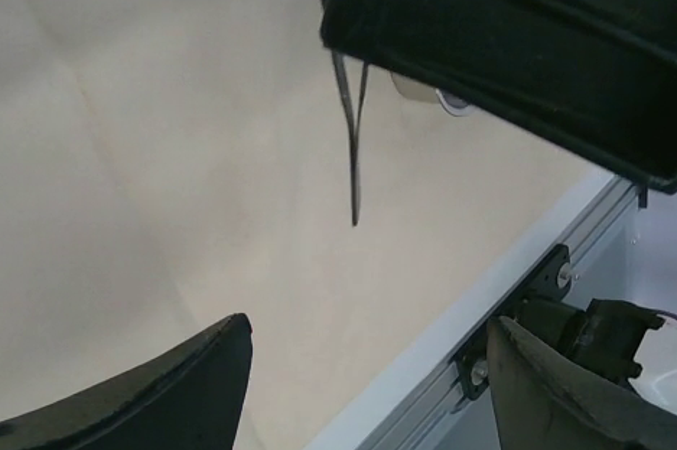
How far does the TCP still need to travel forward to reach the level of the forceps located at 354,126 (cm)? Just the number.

21.5

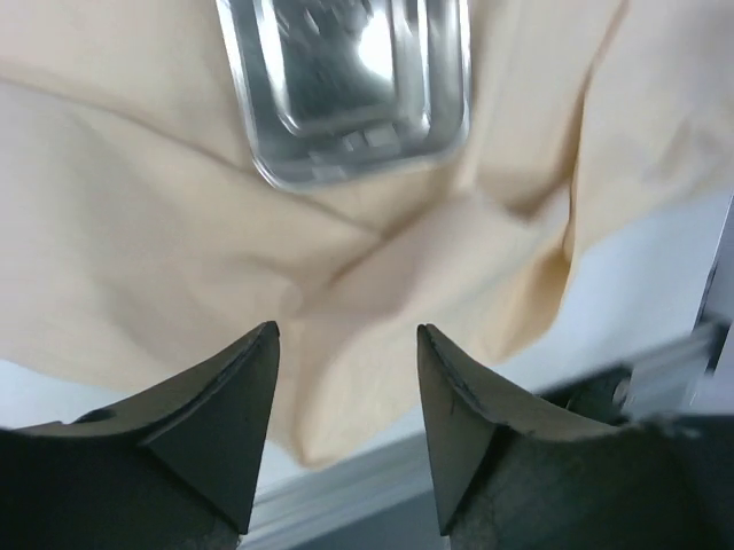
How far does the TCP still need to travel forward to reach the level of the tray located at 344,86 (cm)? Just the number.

22.3

